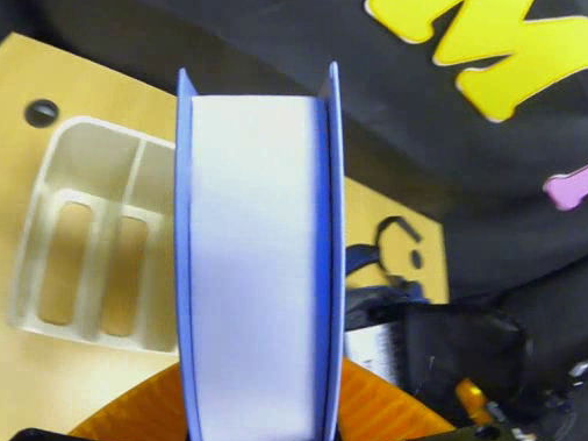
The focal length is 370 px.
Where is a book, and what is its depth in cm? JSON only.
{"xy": [259, 299], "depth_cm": 9.1}
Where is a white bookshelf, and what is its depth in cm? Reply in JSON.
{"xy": [97, 242], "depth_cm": 45.1}
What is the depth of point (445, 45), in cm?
43.2
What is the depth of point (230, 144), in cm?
9.6
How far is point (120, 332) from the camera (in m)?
0.423
